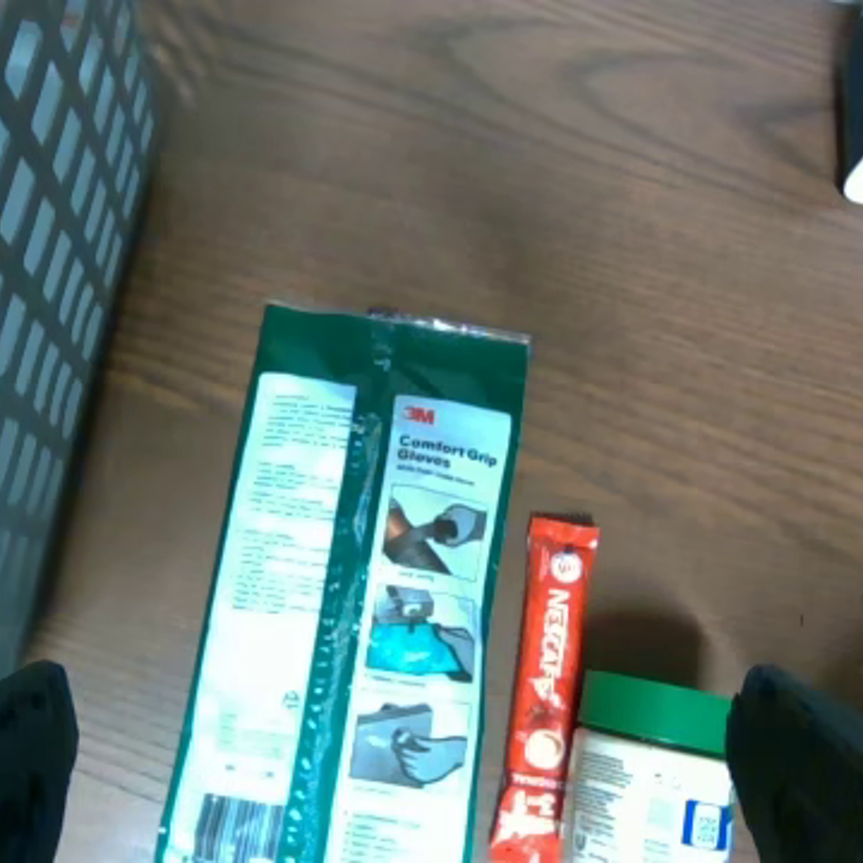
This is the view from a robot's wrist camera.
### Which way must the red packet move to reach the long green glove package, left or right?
left

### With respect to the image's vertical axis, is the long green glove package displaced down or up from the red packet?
down

